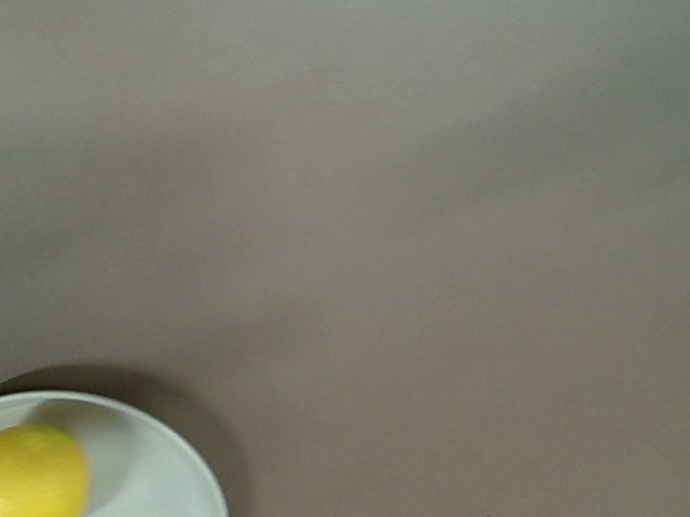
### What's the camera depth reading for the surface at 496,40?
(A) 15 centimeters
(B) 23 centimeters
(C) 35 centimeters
(C) 35 centimeters

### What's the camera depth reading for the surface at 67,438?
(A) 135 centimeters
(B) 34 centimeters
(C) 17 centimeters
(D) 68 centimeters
(B) 34 centimeters

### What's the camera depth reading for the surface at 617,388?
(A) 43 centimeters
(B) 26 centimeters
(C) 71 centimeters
(A) 43 centimeters

